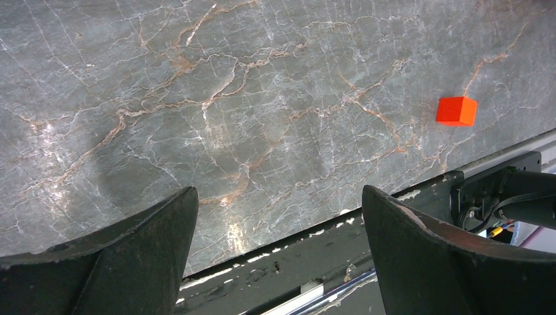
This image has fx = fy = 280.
1. can u tell if the red block is left or right of gripper
My answer: right.
